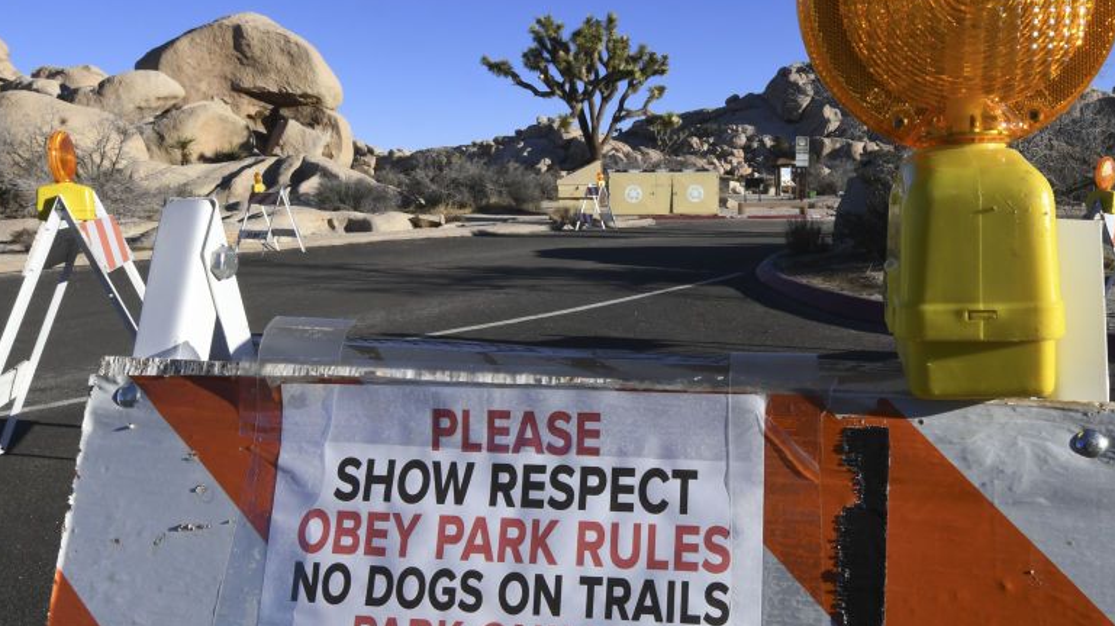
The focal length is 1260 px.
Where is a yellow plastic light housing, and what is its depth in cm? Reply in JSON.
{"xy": [963, 73], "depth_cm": 71.7}
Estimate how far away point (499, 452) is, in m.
0.729
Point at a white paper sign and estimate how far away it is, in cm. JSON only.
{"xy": [518, 589], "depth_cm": 71.7}
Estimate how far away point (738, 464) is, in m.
0.709
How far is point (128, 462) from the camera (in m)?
0.751
